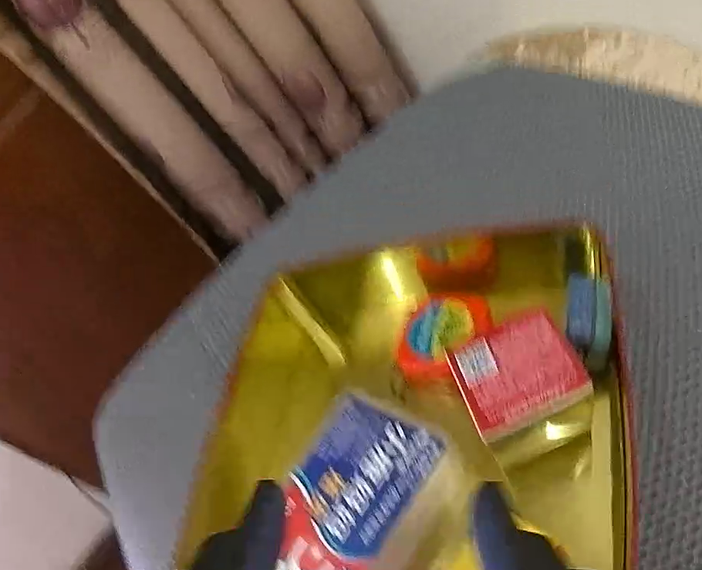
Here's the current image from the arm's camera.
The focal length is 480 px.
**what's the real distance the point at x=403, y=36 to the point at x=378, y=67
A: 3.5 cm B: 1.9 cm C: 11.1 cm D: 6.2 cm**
D

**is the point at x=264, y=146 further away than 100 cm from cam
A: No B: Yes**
A

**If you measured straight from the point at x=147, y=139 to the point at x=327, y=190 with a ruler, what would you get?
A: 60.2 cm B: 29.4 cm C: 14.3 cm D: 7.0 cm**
B

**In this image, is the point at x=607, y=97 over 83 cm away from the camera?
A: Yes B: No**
B

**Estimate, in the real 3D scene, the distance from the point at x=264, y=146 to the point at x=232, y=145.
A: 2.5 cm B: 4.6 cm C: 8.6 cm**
B

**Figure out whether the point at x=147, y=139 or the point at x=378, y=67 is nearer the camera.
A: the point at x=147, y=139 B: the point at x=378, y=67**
A

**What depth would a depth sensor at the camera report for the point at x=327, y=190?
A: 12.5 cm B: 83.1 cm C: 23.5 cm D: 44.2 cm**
D

